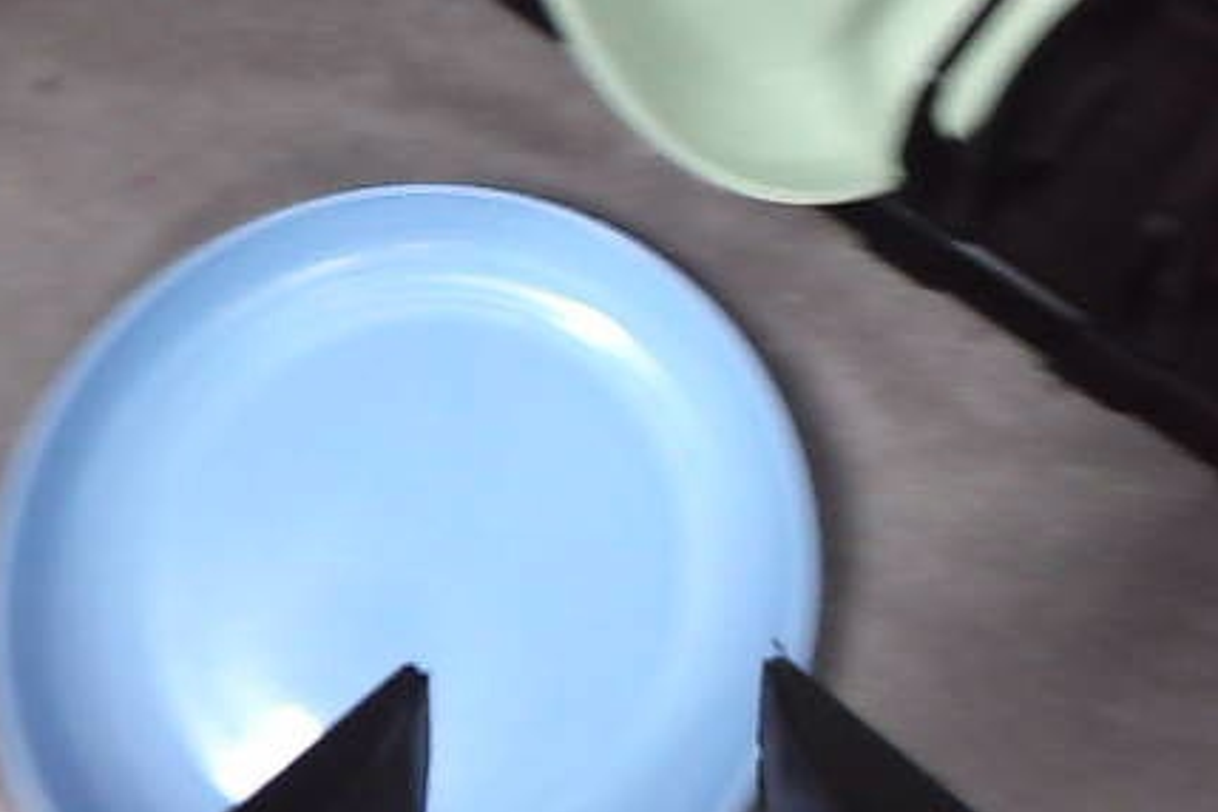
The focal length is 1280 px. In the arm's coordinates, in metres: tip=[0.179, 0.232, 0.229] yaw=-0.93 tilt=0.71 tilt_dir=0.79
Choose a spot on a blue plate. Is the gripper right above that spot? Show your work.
Blue plate: at (404, 574)
Where the gripper would land: (685, 789)
Offset right in the image ≈ -0.071 m
Offset up in the image ≈ 0.052 m
Image right, in the arm's axes = (cos(yaw), sin(yaw)) = (cos(-0.93), sin(-0.93)) = (0.598, -0.802)
Image up, in the arm's axes = (-sin(yaw), cos(yaw)) = (0.802, 0.598)
Move = offset right · image right + offset up · image up = -0.071 · (0.598, -0.802) + 0.052 · (0.802, 0.598) = (-0.001, 0.088) m
Goal = tip + move = (0.179, 0.232) + (-0.001, 0.088) = (0.178, 0.320) m
Length of the move = √((-0.001)² + 0.088²) = 0.088 m
Lined up (within 0.02 m)? 0.088 ≥ 0.02, so no
